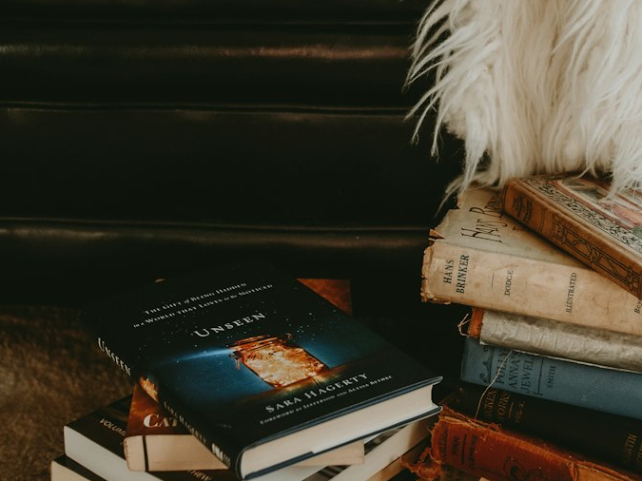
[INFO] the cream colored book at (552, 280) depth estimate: 88.0 cm.
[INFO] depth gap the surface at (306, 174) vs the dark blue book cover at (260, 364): 17.3 cm.
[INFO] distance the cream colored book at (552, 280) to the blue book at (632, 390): 8.3 cm.
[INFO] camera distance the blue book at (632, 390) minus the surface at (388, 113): -14.3 cm.
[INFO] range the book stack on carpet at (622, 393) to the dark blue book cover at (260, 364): 22.5 cm.
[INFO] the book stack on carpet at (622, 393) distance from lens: 87.2 cm.
